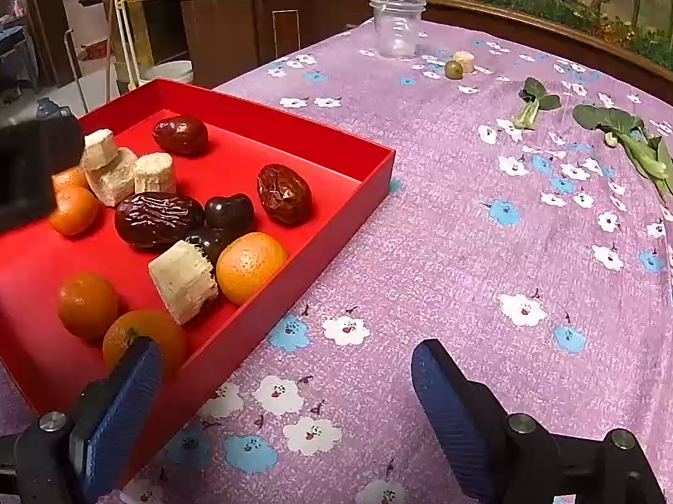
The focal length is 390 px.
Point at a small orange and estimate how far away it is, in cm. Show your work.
Position in the image: (254, 256)
Edges: (221, 290), (273, 238)
Apparent size = sqrt((273 - 221)^2 + (290 - 238)^2) = 74 px
Physical size: about 3.4 cm
Depth = focal length * physical size / apparent size = 390 * 3.4 / 74 = 17.9 cm
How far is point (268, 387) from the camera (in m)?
0.160
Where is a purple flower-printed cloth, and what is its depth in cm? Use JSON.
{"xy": [307, 496], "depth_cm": 12.2}
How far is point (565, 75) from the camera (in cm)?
44.5
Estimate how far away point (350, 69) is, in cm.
43.7
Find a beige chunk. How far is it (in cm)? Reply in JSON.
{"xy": [152, 171], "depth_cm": 22.4}
